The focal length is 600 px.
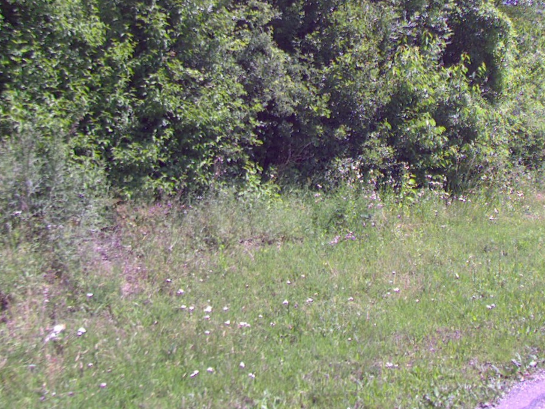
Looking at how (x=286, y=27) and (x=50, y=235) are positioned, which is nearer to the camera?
(x=50, y=235)

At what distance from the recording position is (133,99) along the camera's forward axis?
712 centimetres

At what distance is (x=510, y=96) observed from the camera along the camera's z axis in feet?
52.7

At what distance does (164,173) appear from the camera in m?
6.74

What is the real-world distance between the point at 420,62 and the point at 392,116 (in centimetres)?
107

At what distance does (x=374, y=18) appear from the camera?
1021 centimetres

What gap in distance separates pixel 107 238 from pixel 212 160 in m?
1.87

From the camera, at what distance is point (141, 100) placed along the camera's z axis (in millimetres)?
6785

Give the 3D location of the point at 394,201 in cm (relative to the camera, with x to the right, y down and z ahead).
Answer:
(195, -6, 960)

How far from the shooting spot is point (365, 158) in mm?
9826

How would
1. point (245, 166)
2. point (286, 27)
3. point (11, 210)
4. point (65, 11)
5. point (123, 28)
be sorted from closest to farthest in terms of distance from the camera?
point (11, 210), point (123, 28), point (65, 11), point (245, 166), point (286, 27)

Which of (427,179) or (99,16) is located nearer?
(99,16)

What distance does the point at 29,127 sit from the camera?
532cm

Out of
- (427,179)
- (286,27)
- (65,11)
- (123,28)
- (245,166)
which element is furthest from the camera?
(427,179)

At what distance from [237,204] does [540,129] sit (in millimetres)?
11371

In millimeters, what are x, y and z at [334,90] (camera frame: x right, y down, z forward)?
(975, -1727, 9273)

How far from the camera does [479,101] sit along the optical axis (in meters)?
12.3

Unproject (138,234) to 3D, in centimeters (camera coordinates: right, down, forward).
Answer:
(-132, 28, 593)

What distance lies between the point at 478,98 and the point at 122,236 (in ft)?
30.1

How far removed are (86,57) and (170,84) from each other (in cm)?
159

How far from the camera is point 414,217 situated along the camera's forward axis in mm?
9188

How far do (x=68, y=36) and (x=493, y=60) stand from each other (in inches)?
377

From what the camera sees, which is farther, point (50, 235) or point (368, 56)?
point (368, 56)
